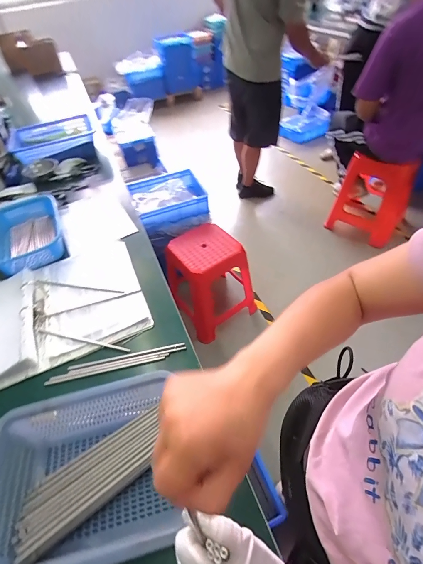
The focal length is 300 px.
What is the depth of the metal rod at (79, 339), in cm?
67.3
